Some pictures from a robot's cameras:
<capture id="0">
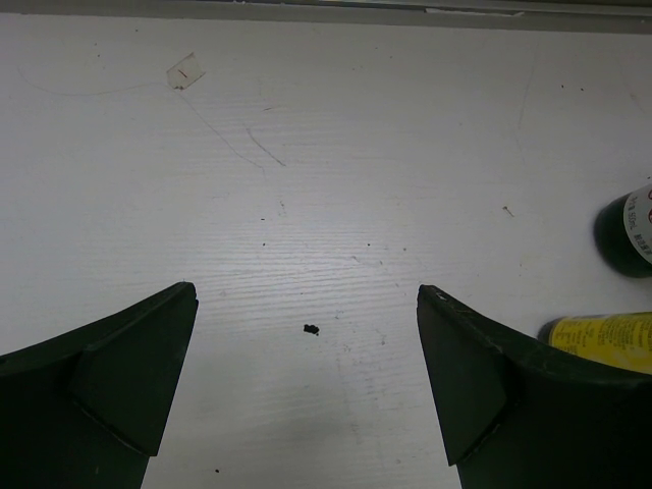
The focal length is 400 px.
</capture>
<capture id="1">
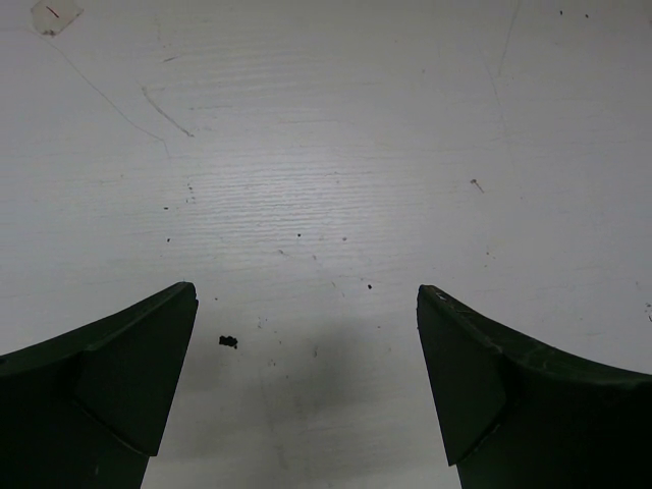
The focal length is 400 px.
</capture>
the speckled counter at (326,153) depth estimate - 238 mm
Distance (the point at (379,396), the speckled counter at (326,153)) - 145 mm
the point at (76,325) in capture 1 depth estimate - 215 mm
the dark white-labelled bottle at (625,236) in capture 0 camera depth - 280 mm
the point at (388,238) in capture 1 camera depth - 238 mm
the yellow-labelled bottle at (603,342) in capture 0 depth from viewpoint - 225 mm
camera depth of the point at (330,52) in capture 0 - 323 mm
